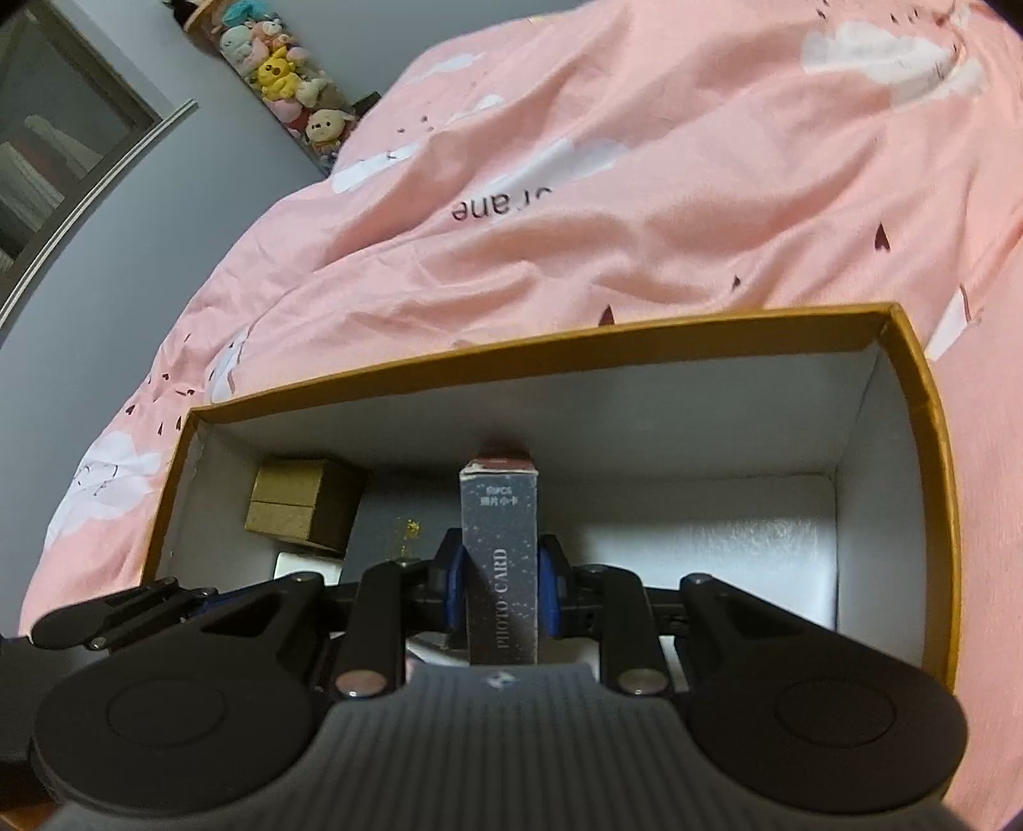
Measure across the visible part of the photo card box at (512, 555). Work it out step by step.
Real size ~ 1.8 cm
Endpoints: (468, 555), (537, 555)
Size in pixels = 537 - 468 = 69 px
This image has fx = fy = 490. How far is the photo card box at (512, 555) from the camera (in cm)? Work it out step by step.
Distance = focal length * real size / size in pixels = 490 * 1.8 / 69 = 12.8 cm
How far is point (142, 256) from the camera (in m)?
1.078
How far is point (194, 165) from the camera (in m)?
1.165
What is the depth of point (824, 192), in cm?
20.5
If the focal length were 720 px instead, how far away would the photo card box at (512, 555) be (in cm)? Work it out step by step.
Distance = focal length * real size / size in pixels = 720 * 1.8 / 69 = 18.8 cm
